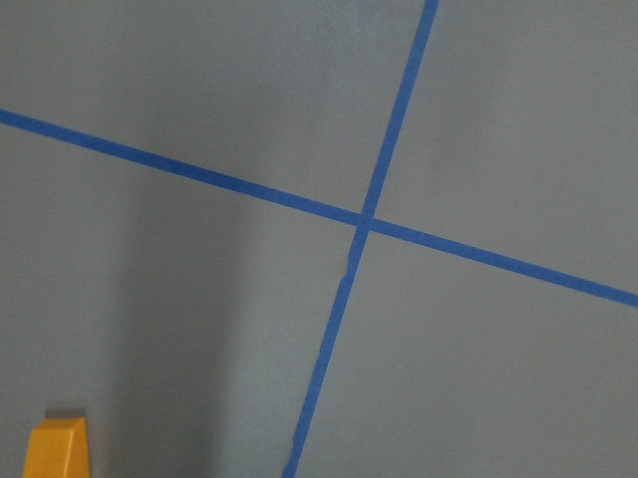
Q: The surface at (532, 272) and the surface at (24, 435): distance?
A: 16.4 in.
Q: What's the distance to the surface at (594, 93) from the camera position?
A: 14.0 in.
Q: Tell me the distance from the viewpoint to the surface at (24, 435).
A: 14.0 in.
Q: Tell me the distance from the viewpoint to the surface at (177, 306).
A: 13.9 in.
